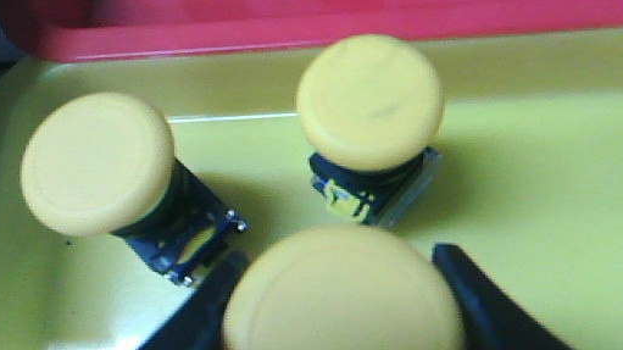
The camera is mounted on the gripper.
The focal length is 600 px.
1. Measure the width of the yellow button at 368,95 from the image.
My estimate is 37 millimetres.
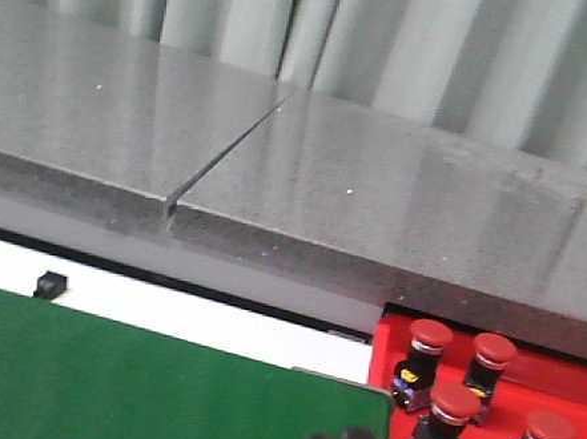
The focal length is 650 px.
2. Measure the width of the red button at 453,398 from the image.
My estimate is 35 millimetres.
